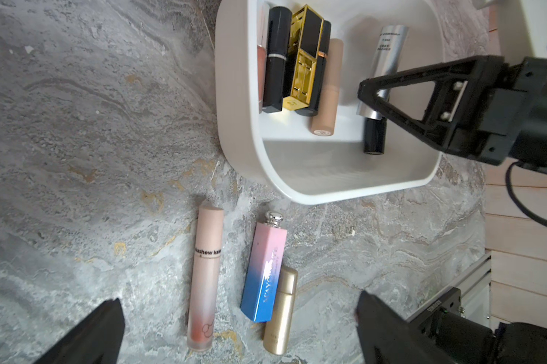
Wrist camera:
If the picture were mirrored vertically, on which side of the pink-and-blue lipstick at pixel <264, 269> would the silver lipstick at pixel <389, 52> show up, right or left? Answer: Right.
If this photo were rotated 180 degrees, would the silver lipstick at pixel <389, 52> end up to the left or right of the pink tube at pixel <205, 282>? Answer: Left.
Using screen coordinates where y increases downward, is the dy needed to move a cursor from the silver lipstick at pixel <389, 52> to the pink tube at pixel <205, 282> positive or negative? Answer: Positive.
